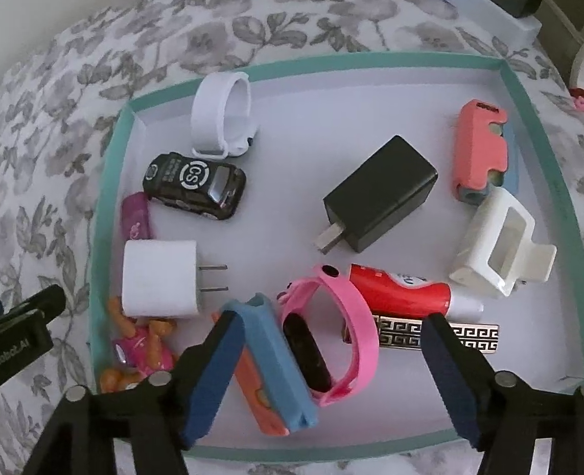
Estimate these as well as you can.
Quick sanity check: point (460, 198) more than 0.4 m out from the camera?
No.

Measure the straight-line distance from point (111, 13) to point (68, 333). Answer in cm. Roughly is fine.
approx 44 cm

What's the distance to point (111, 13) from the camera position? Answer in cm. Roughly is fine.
Point (111, 13) sits about 33 cm away.

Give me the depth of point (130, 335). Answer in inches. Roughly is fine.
The camera is 6 in from point (130, 335).

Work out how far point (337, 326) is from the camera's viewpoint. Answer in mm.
Estimated at 162 mm.

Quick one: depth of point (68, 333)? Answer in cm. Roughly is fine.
Somewhere near 19 cm.

